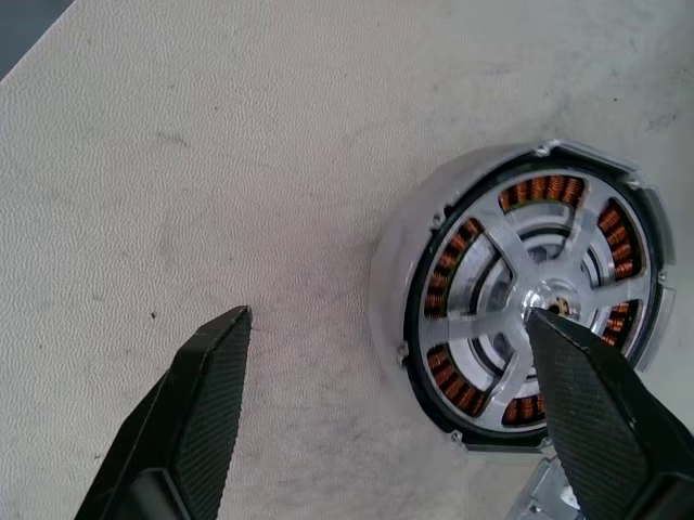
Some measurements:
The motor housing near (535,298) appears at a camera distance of 0.113 metres.
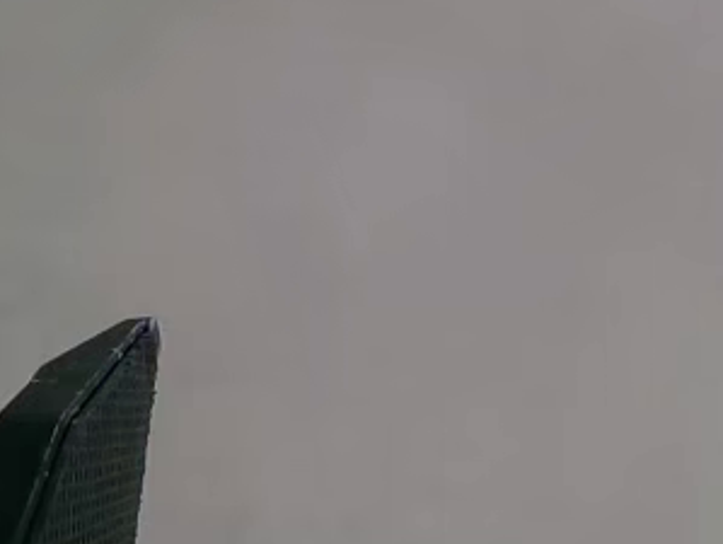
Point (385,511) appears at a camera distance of 0.210 metres.
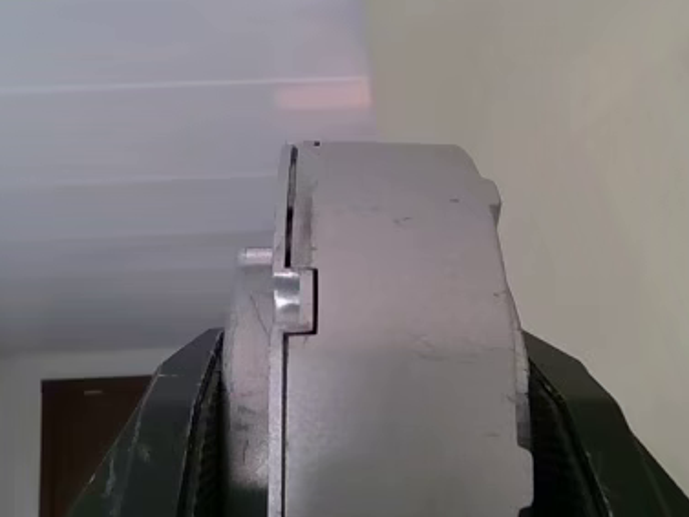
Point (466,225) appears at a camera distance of 0.083 metres.
